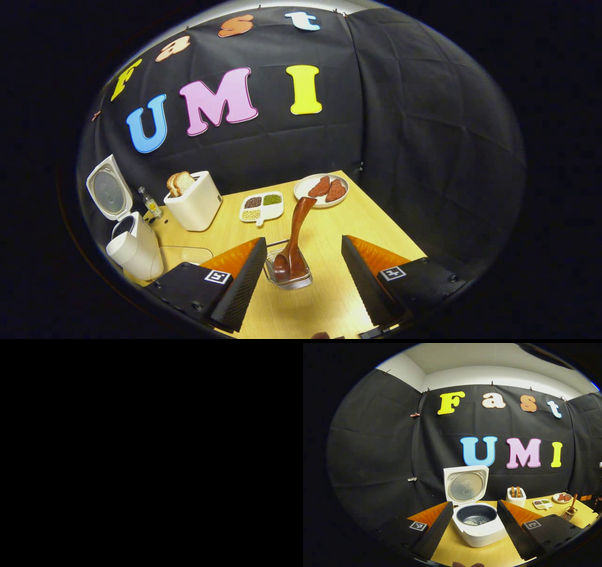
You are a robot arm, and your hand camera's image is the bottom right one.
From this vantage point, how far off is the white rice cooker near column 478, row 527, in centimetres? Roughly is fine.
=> I'd estimate 27 cm.
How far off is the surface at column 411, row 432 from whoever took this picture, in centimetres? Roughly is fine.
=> 96 cm from the camera.
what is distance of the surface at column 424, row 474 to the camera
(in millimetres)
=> Estimated at 973 mm.
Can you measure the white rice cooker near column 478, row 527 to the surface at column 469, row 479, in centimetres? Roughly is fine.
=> 26 cm or so.
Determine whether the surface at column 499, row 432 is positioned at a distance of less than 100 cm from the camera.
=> Yep.
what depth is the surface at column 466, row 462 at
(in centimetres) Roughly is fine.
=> Depth: 89 cm.
